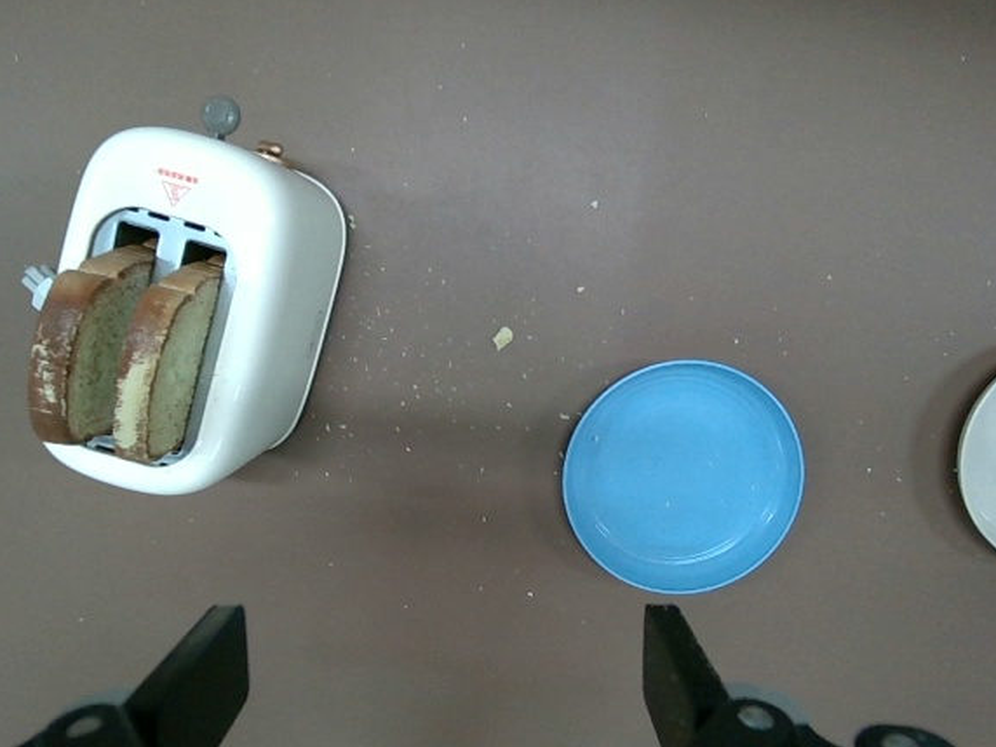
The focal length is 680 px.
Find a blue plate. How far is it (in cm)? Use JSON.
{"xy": [683, 477], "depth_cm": 56.8}
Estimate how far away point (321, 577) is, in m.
0.587
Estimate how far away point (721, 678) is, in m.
0.594
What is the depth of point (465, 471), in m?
0.574
